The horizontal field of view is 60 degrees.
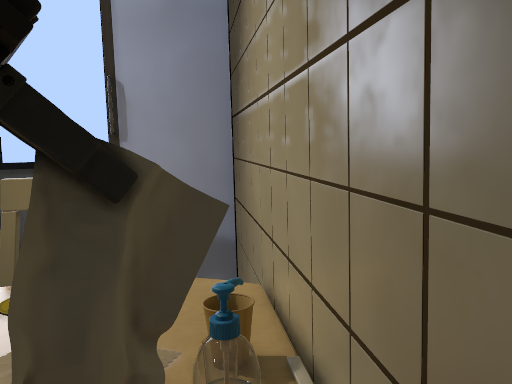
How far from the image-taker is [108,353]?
242 mm

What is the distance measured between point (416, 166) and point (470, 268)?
0.278 ft

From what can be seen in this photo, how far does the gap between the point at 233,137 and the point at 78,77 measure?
152.8 centimetres

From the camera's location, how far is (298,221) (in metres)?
0.677

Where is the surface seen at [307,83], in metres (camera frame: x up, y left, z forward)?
(0.144, -0.068, 0.590)

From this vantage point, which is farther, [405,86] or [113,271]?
[405,86]

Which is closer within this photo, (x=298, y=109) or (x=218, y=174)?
(x=298, y=109)

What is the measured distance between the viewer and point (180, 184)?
0.965ft

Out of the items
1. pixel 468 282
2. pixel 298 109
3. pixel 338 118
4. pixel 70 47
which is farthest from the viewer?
pixel 70 47

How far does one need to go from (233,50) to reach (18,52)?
5.830ft

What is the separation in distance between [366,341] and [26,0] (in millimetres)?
381

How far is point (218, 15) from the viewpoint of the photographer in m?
1.641

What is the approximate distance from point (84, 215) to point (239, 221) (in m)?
1.317

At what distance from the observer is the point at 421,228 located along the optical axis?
12.23 inches

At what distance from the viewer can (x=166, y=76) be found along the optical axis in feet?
5.368

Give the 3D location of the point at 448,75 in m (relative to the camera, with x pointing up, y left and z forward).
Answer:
(0.071, -0.117, 0.270)

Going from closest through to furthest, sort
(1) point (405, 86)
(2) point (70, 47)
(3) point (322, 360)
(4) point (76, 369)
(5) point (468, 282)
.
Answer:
1. (4) point (76, 369)
2. (5) point (468, 282)
3. (1) point (405, 86)
4. (3) point (322, 360)
5. (2) point (70, 47)

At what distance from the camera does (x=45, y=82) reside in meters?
2.666

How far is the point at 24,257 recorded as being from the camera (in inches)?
8.40

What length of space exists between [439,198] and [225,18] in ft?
4.995

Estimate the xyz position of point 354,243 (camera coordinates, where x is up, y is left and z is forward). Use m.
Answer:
(-0.051, -0.098, 0.443)

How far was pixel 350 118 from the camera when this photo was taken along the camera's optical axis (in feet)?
1.438
